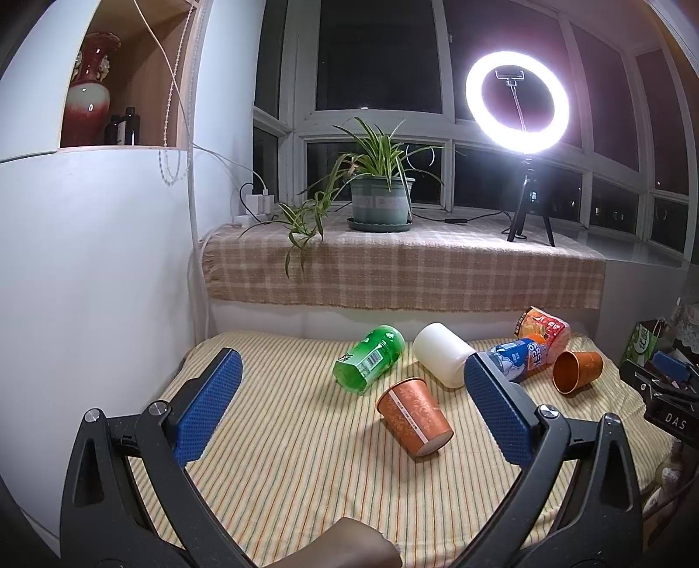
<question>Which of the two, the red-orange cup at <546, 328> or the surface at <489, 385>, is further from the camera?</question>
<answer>Depth comparison of the red-orange cup at <546, 328> and the surface at <489, 385>: the farther is the red-orange cup at <546, 328>.</answer>
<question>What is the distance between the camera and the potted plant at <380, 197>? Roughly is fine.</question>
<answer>The potted plant at <380, 197> sits 54 cm from the camera.</answer>
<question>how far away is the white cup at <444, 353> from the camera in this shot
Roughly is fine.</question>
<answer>From the viewpoint of this photo, the white cup at <444, 353> is 37 cm away.</answer>
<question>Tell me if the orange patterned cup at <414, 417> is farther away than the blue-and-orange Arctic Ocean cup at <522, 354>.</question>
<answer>no</answer>
